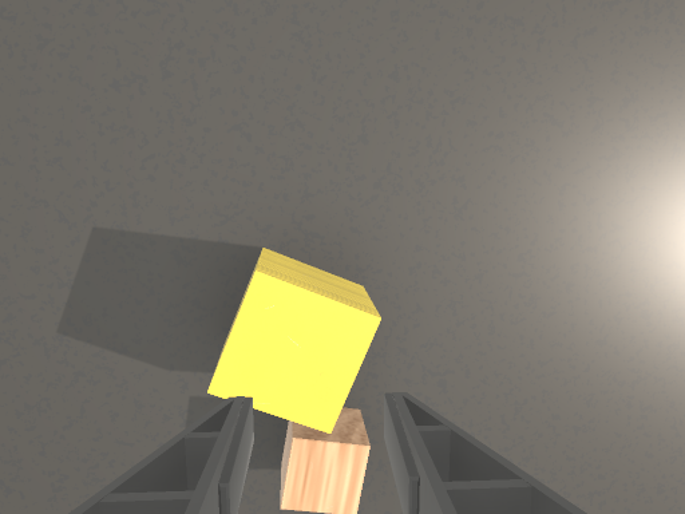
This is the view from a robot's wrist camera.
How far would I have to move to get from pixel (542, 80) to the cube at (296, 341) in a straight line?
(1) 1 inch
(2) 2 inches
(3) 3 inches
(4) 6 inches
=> 4
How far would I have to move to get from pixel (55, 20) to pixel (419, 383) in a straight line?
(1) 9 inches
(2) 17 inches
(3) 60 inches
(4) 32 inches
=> 1
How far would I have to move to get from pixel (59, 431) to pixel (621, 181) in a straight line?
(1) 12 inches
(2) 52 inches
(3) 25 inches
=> 1
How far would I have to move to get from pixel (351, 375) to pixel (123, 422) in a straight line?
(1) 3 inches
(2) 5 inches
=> 2
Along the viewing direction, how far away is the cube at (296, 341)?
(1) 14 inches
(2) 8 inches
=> 2
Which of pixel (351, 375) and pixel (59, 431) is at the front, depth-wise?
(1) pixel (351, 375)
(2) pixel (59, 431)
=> 1
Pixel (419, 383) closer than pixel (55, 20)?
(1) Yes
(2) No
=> 2
